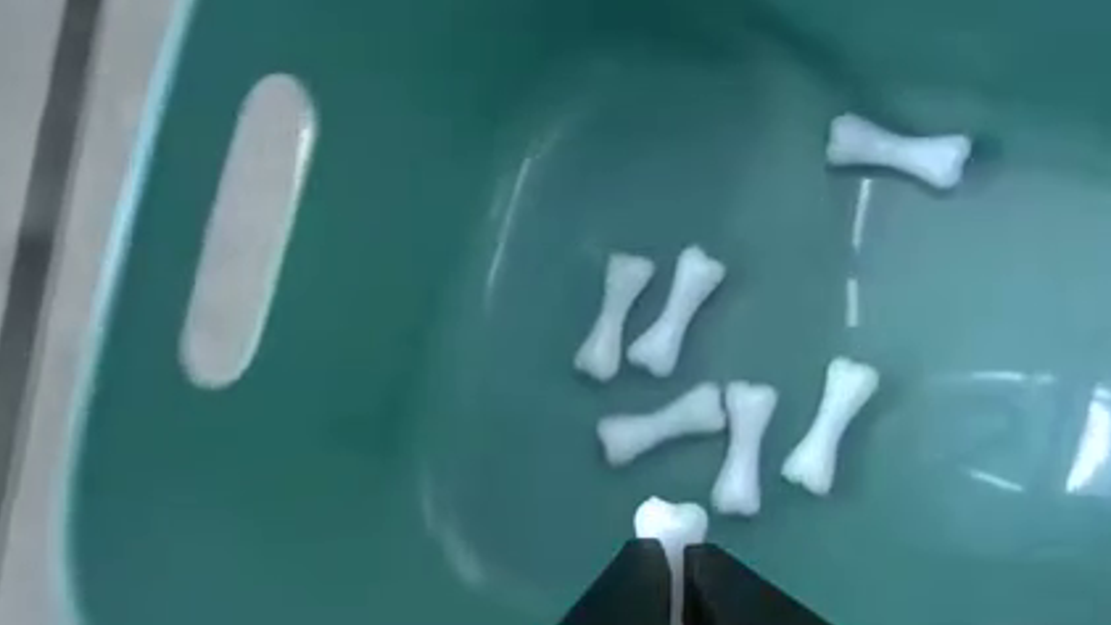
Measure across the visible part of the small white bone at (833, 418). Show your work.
True size ≈ 2.5 cm
Endpoints: (802, 487), (858, 365)
Size in the image = √((858 − 802)² + (487 − 365)²) = 134 px
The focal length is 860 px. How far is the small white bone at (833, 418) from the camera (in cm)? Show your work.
Distance from the camera = focal length × true size ÷ size in the image = 860 × 2.5 ÷ 134 = 16.0 cm
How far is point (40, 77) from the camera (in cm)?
21.6
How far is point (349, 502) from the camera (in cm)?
16.4
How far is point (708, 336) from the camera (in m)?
0.166
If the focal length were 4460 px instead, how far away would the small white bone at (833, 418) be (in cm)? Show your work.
Distance from the camera = focal length × true size ÷ size in the image = 4460 × 2.5 ÷ 134 = 83.2 cm
